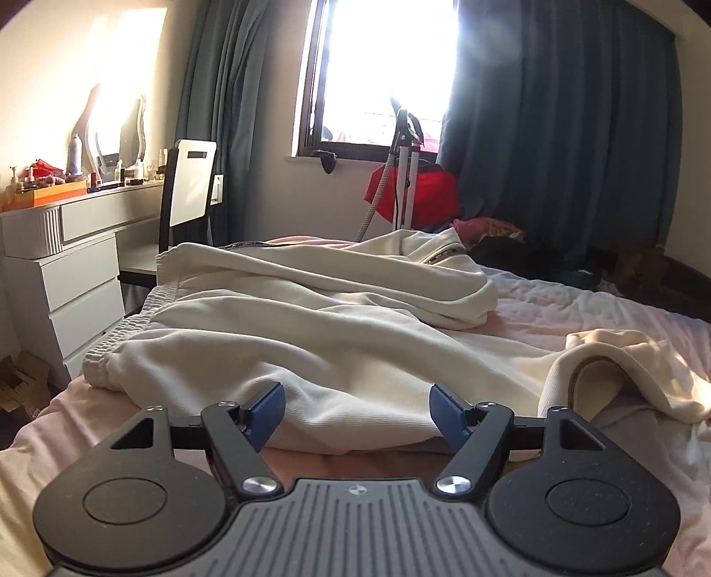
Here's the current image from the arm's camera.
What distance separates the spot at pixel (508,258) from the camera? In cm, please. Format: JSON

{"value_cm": 117.1}

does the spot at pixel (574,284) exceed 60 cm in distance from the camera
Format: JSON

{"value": true}

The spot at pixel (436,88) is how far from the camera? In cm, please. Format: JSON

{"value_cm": 154.5}

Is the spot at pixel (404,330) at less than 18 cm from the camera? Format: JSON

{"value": false}

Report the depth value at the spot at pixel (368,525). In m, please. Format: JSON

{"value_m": 0.049}

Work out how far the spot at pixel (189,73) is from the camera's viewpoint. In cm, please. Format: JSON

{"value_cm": 142.9}

